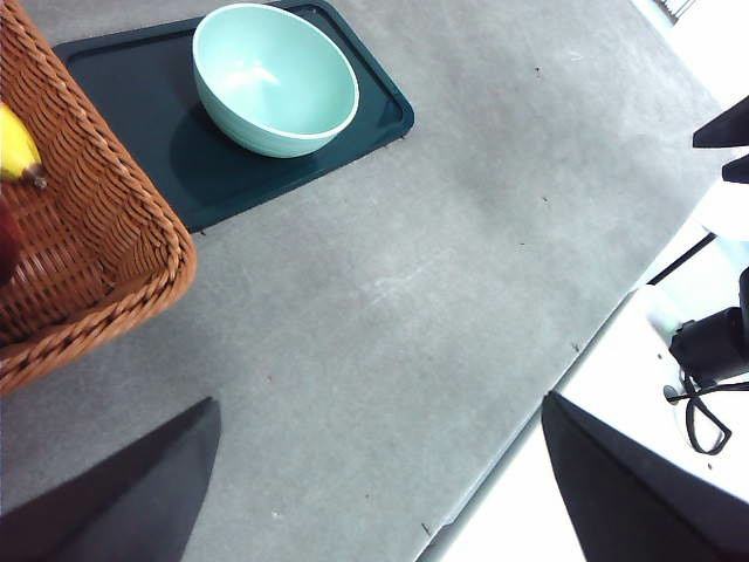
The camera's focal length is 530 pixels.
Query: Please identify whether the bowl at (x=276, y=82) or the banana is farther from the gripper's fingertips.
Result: the bowl
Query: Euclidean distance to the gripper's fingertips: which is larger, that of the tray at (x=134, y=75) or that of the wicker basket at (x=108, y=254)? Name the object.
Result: the tray
